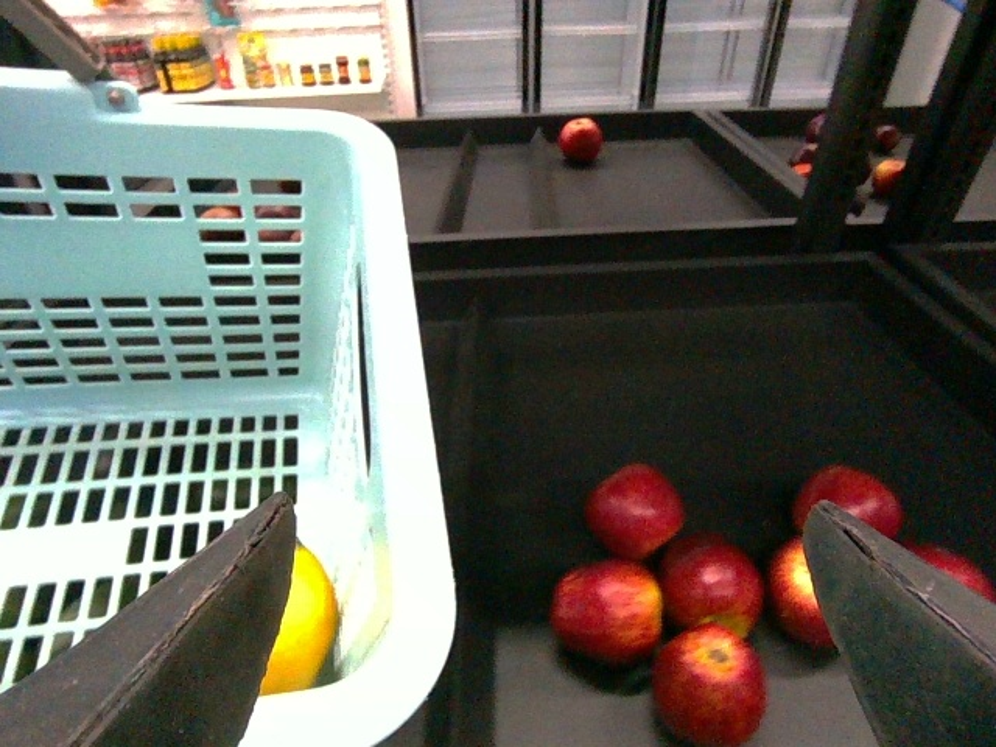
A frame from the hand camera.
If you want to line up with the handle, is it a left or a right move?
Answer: left
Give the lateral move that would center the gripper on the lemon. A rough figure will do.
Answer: 10 centimetres left
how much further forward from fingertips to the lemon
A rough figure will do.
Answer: 10 centimetres
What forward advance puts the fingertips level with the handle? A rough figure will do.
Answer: 21 centimetres
